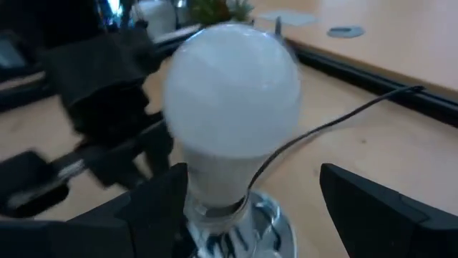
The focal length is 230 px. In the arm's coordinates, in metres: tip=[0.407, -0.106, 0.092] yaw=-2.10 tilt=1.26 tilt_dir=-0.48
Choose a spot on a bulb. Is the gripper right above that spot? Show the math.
Bulb: at (232, 92)
Where the gripper would land: (253, 169)
Offset right in the image ~ -0.004 m
Offset up in the image ~ 0.005 m
Image right, in the arm's axes = (cos(yaw), sin(yaw)) = (cos(-2.10), sin(-2.10)) = (-0.505, -0.863)
Image up, in the arm's axes = (-sin(yaw), cos(yaw)) = (0.863, -0.505)
Move = offset right * image right + offset up * image up = -0.004 * (-0.505, -0.863) + 0.005 * (0.863, -0.505) = (0.006, 0.001) m
Goal = tip + move = (0.407, -0.106) + (0.006, 0.001) = (0.413, -0.105) m
Distance to move = sqrt(0.006**2 + 0.001**2) = 0.006 m
Lined up (within 0.02 m)? 0.006 < 0.02, so yes
